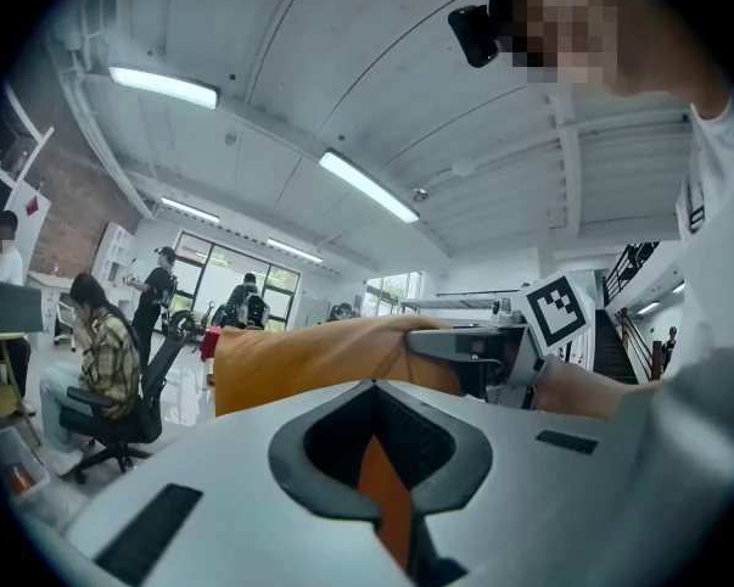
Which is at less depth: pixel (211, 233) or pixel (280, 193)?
pixel (280, 193)
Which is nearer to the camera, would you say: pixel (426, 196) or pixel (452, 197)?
pixel (426, 196)
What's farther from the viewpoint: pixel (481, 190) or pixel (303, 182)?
pixel (303, 182)
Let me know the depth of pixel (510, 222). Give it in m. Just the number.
1.96
